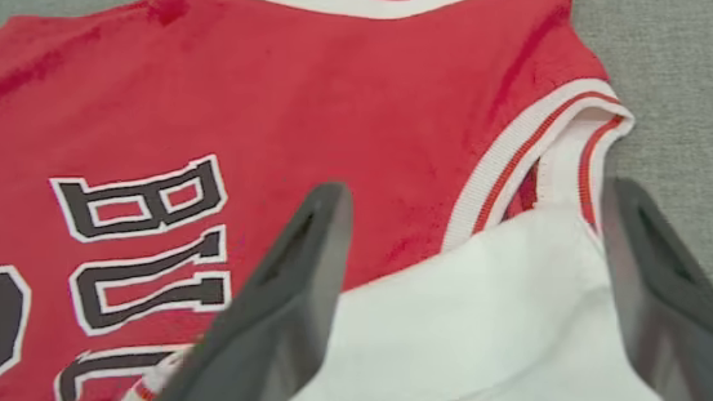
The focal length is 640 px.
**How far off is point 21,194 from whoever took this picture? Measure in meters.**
Approx. 0.256 m

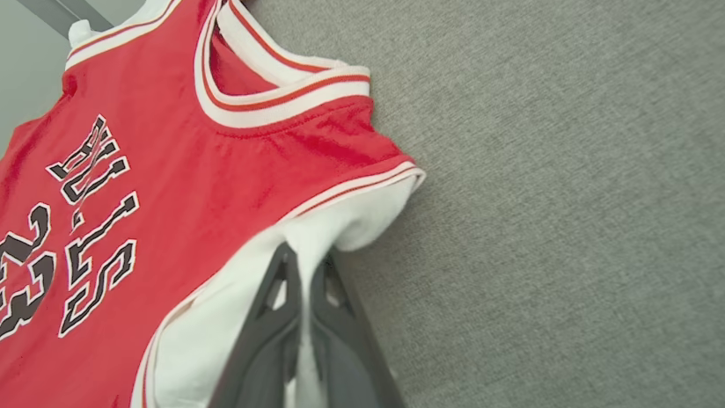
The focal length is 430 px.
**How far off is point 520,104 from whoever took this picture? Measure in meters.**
Approx. 0.183 m

